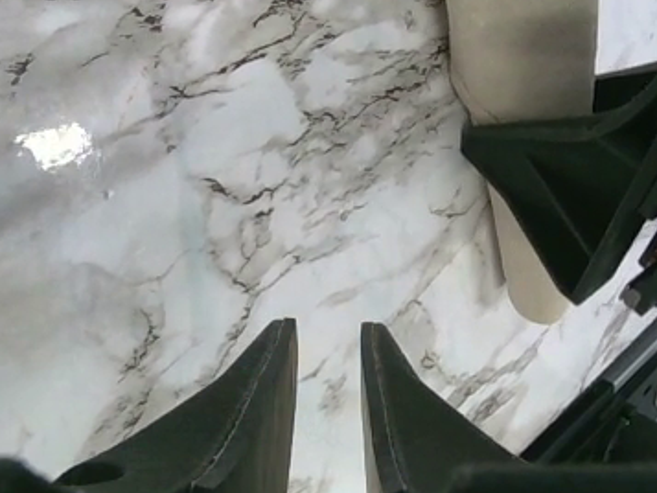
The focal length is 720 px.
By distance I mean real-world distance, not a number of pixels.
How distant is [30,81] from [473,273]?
217 millimetres

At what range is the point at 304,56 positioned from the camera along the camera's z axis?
21.6cm

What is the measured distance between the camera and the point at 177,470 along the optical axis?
0.075 m

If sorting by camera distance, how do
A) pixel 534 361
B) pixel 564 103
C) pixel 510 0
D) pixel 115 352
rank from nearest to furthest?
1. pixel 115 352
2. pixel 510 0
3. pixel 564 103
4. pixel 534 361

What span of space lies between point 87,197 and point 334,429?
0.489ft

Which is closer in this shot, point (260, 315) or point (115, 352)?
point (115, 352)

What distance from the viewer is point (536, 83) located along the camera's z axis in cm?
25.7

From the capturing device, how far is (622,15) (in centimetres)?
35.5

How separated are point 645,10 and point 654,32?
0.068ft

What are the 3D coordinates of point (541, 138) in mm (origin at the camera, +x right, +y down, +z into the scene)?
(72, -36, 239)

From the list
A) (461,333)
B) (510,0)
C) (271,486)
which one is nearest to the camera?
(271,486)

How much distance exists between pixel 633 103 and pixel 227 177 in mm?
115

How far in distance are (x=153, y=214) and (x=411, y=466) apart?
13.7 centimetres

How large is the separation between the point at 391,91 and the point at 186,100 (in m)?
0.083

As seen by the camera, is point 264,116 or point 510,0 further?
point 510,0

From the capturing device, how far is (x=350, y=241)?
0.848ft

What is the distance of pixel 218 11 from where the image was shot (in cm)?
19.1

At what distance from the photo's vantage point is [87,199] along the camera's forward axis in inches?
7.14

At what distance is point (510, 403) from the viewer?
1.318 feet

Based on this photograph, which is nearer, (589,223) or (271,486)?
(271,486)

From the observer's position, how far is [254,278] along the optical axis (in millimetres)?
230

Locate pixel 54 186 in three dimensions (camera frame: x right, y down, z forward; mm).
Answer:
(-65, -14, 174)

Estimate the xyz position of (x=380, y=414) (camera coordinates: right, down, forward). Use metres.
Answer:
(0.007, 0.022, 0.093)
